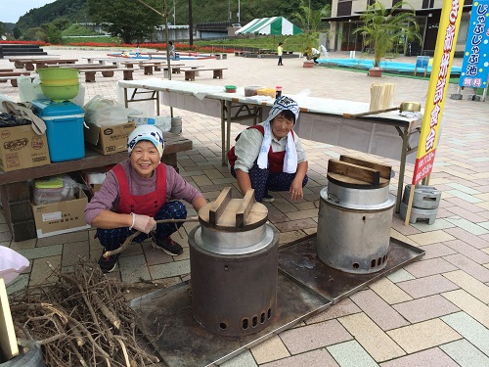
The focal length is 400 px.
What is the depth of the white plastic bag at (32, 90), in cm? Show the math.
Edge pixels: (19, 98), (45, 98)
Real span ≈ 23.5 cm
Span in the image = 45 - 19 = 26 px
Distance = focal length × real span / span in the image = 400 × 23.5 / 26 = 361.5 cm
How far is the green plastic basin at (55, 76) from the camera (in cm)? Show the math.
Edge pixels: (38, 75), (78, 75)
Real span ≈ 31.7 cm
Span in the image = 78 - 38 = 40 px
Distance = focal length × real span / span in the image = 400 × 31.7 / 40 = 317.0 cm
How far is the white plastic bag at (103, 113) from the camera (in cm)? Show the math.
Edge pixels: (84, 111), (127, 111)
Real span ≈ 37.5 cm
Span in the image = 127 - 84 = 43 px
Distance = focal length × real span / span in the image = 400 × 37.5 / 43 = 348.8 cm
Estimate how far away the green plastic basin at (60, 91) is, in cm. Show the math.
Edge pixels: (42, 92), (79, 92)
Real span ≈ 29.6 cm
Span in the image = 79 - 42 = 37 px
Distance = focal length × real span / span in the image = 400 × 29.6 / 37 = 320.0 cm
